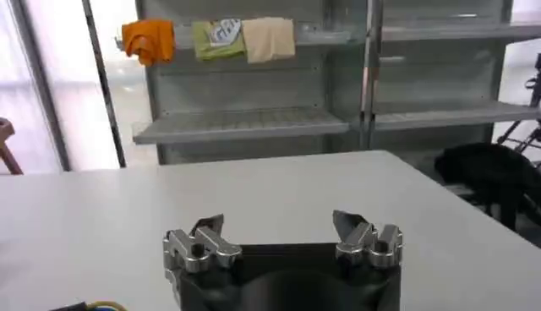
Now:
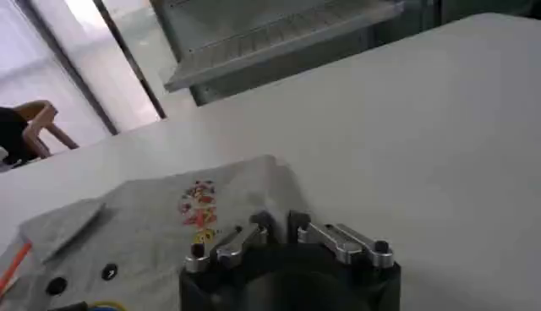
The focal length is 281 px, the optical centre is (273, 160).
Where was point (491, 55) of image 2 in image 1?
[377, 182]
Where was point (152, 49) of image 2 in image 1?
[133, 102]
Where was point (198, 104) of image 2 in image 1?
[160, 162]
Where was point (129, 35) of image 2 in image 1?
[116, 81]
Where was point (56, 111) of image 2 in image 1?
[12, 132]
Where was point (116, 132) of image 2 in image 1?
[68, 168]
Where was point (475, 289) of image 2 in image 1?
out of view
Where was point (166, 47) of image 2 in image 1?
[146, 104]
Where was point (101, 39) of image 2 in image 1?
[88, 81]
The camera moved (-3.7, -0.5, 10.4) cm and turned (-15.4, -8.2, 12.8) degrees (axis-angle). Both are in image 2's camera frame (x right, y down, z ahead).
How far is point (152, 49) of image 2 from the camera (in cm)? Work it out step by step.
Match in image 1: (133, 102)
Lens distortion: small
Corrected for the turn = (133, 102) rotated by (15.4, 8.2, -12.8) degrees = (154, 54)
Disparity in y = 54 - 49 = 5 px, too small to triangulate
Depth ~ 153.7 cm
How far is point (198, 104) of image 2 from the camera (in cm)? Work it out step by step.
Match in image 1: (160, 162)
Lens distortion: small
Corrected for the turn = (160, 162) rotated by (15.4, 8.2, -12.8) degrees = (197, 107)
Disparity in y = 107 - 104 = 3 px, too small to triangulate
Depth ~ 145.6 cm
